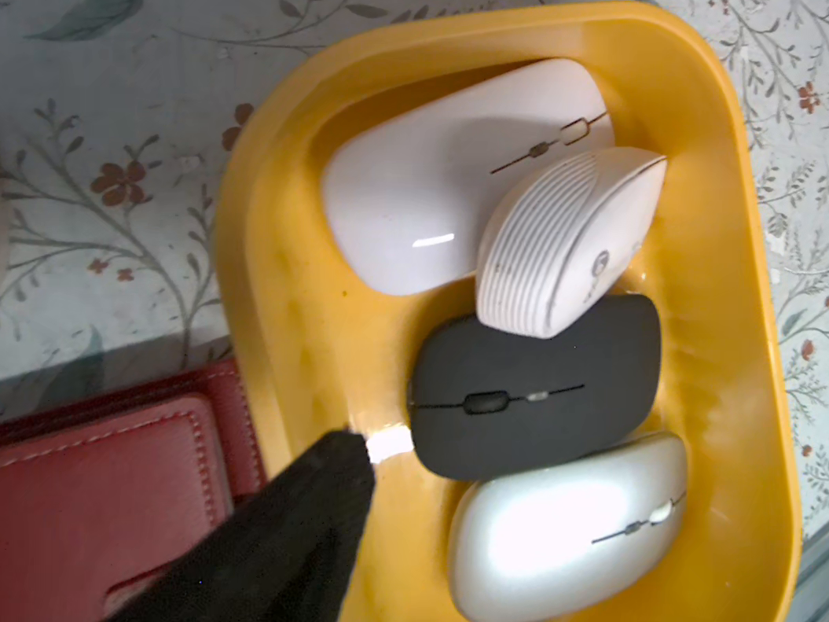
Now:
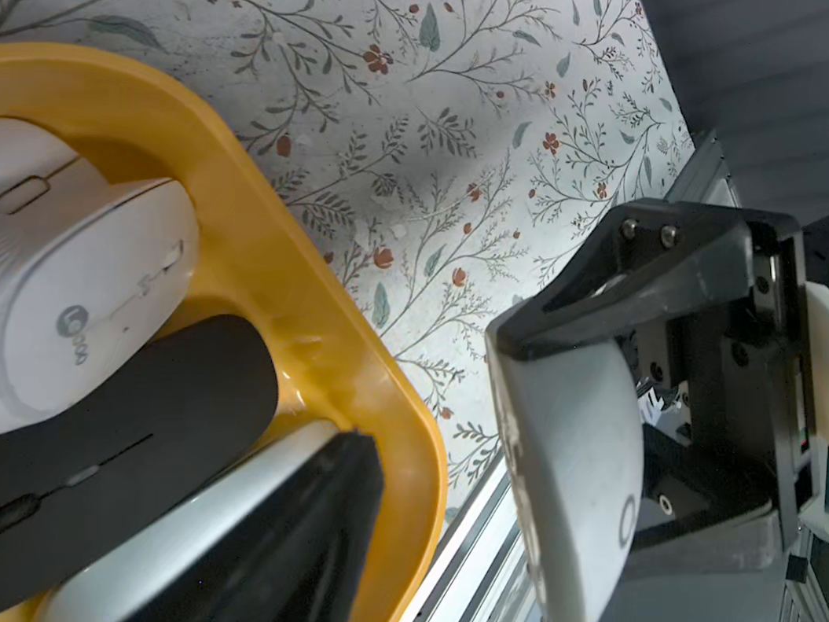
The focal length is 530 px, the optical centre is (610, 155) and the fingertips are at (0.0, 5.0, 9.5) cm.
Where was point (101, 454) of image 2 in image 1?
[552, 385]
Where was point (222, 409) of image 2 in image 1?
[624, 388]
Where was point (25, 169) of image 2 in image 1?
[580, 111]
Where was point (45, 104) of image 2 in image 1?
[612, 60]
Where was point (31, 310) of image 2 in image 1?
[589, 241]
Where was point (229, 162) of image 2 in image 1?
[734, 162]
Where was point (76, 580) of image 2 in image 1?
[497, 483]
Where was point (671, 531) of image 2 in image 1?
out of view
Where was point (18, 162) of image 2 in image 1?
[578, 104]
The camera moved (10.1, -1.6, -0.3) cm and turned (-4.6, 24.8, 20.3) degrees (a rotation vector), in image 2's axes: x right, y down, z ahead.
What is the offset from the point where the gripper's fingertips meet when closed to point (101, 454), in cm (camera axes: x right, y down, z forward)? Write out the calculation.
Same point in image 1: (552, 385)
Lens distortion: small
With the camera's turn undone = (552, 385) rotated by (4.6, -24.8, -20.3) degrees = (394, 408)
Parallax in x = 394 − 101 = 293 px
Pixels from centre = 394 − 610 = -216 px
Depth = (focal length × move right − pixels from centre × move ahead) ÷ parallax = (530 × 10.1 − (-216) × (-0.3)) ÷ 293 = (5353 − 64.8) ÷ 293 = 5288.2 ÷ 293 = 18.0 cm
Right of the camera ≈ -17.3 cm
Down from the camera ≈ 9.5 cm
From the fingertips = (right, down, depth) − fingertips = (-17.3, 9.5, 18.0) − (0.0, 5.0, 9.5) = (-17.3, 4.5, 8.5) cm
Between the fingers? no
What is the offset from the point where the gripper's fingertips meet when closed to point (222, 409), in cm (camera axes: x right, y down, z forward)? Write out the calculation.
Same point in image 1: (624, 388)
Lens distortion: small
With the camera's turn undone = (624, 388) rotated by (4.6, -24.8, -20.3) degrees = (469, 371)
Parallax in x = 469 − 222 = 247 px
Pixels from centre = 469 − 610 = -141 px
Depth = (focal length × move right − pixels from centre × move ahead) ÷ parallax = (530 × 10.1 − (-141) × (-0.3)) ÷ 247 = (5353 − 42.3) ÷ 247 = 5310.7 ÷ 247 = 21.5 cm
Right of the camera ≈ -15.8 cm
Down from the camera ≈ 9.7 cm
From the fingertips = (right, down, depth) − fingertips = (-15.8, 9.7, 21.5) − (0.0, 5.0, 9.5) = (-15.8, 4.7, 12.0) cm
Between the fingers? no
